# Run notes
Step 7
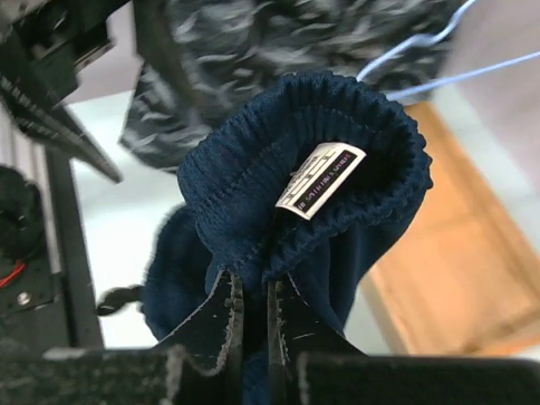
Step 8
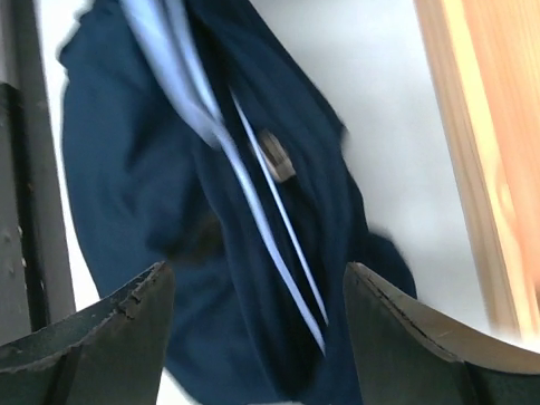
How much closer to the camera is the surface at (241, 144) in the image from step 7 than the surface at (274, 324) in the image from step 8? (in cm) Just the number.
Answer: 18.3
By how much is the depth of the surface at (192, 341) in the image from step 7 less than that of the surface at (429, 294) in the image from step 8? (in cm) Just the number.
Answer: 28.3
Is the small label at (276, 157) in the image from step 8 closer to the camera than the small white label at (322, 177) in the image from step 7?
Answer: nope
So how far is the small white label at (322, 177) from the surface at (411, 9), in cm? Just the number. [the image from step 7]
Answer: 61.4
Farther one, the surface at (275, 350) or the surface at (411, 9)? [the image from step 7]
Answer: surface at (411, 9)
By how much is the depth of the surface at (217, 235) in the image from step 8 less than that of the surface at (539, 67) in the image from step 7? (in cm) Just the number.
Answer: 31.5
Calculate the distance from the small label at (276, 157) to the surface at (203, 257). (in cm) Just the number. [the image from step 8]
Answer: 9.9
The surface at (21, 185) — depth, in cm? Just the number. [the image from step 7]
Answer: 53.7
